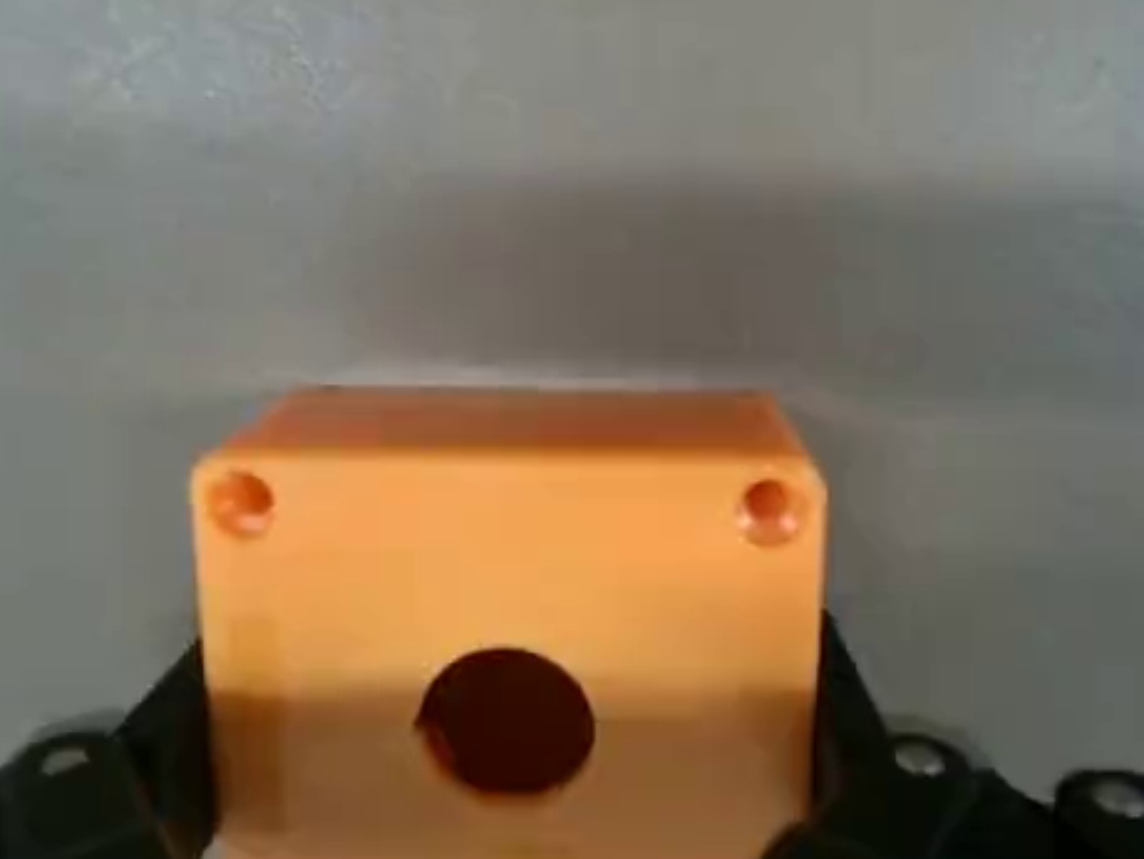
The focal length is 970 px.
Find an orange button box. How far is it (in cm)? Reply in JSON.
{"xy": [626, 577], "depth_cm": 11.3}
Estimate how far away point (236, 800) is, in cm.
11.7
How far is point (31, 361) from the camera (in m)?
0.146
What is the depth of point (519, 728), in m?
0.125
